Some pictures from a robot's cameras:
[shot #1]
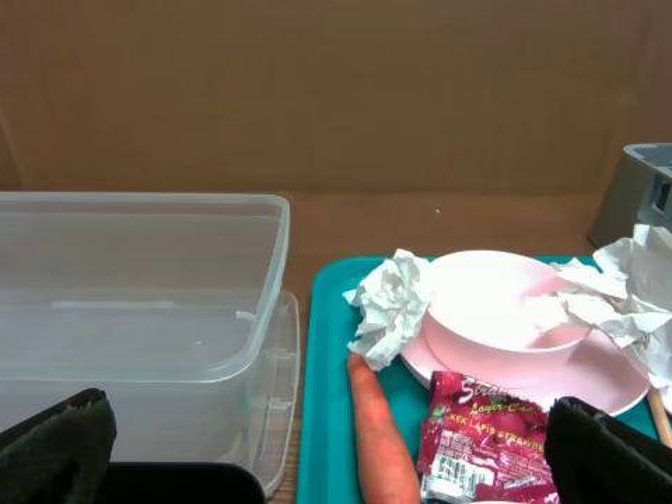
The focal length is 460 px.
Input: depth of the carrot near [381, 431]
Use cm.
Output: 25.1 centimeters.
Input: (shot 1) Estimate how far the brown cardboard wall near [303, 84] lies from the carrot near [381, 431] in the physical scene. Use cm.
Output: Roughly 42.9 centimeters in a straight line.
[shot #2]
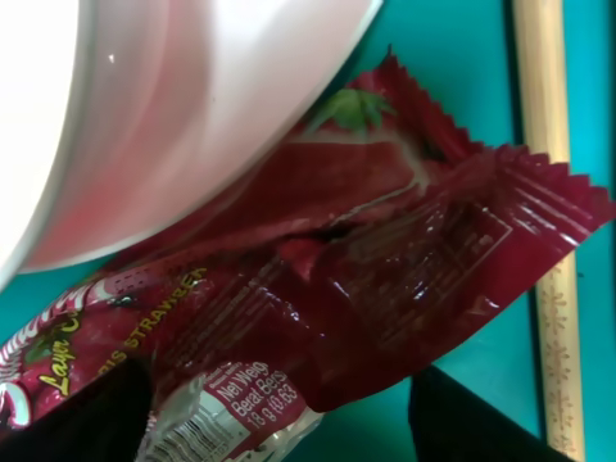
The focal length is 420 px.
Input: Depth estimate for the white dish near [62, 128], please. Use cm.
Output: It's 4.0 centimeters away.
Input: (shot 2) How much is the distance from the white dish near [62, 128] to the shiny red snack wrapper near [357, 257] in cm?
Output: Just about 5.6 centimeters.
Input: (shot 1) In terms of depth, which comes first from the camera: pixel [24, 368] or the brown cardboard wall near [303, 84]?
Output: That would be pixel [24, 368].
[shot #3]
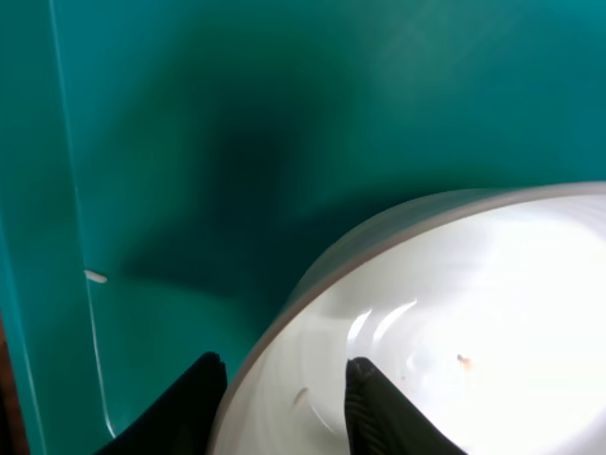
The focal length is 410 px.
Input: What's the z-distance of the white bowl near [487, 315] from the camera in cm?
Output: Depth: 11.5 centimeters.
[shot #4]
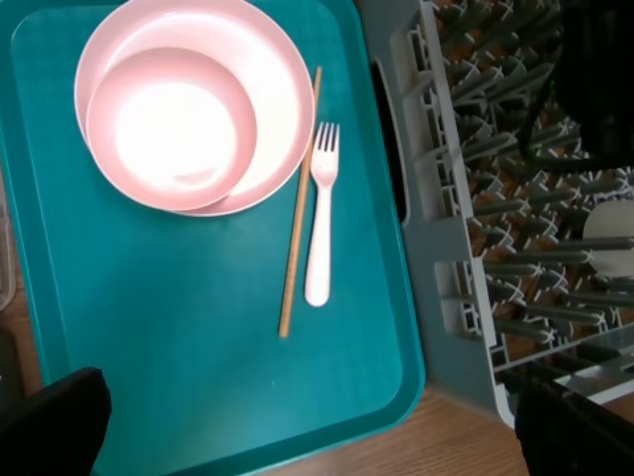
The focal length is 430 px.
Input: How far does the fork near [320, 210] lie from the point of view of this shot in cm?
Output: It's 37.5 centimeters away.
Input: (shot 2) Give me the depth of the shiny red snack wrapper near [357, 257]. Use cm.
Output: About 8.2 centimeters from the camera.
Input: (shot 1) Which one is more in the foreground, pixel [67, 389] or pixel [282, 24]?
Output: Looks like pixel [67, 389].
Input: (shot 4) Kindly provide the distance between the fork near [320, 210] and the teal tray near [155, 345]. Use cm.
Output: That's roughly 17.5 centimeters.
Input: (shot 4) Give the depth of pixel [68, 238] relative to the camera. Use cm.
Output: It's about 33.1 centimeters away.
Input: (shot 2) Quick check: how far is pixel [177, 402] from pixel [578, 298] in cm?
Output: I'd say 8.9 centimeters.
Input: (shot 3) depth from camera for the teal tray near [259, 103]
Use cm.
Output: It's 9.8 centimeters away.
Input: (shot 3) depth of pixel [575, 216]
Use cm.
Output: Pixel [575, 216] sits about 10.3 centimeters away.
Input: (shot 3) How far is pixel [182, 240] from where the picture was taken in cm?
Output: Roughly 10.9 centimeters.
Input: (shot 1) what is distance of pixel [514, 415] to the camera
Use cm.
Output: Maybe 25.3 centimeters.
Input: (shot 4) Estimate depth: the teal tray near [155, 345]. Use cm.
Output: Maybe 34.3 centimeters.
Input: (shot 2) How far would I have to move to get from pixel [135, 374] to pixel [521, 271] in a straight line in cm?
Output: Looks like 7.8 centimeters.
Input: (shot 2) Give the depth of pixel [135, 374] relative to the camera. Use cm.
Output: About 8.4 centimeters from the camera.
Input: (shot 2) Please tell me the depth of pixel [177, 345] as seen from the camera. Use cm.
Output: I'd say 8.6 centimeters.
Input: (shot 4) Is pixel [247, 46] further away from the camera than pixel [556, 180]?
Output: No.
